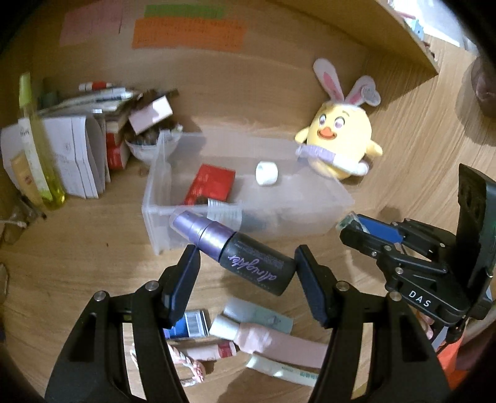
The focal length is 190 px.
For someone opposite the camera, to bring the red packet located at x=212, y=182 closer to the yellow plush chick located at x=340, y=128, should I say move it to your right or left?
left
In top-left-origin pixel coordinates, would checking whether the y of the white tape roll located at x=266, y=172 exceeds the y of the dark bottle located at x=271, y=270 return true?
no
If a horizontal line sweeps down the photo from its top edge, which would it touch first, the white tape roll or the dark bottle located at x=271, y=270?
the white tape roll
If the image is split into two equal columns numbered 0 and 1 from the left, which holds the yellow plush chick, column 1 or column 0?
column 1
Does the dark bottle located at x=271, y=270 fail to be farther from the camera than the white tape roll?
yes
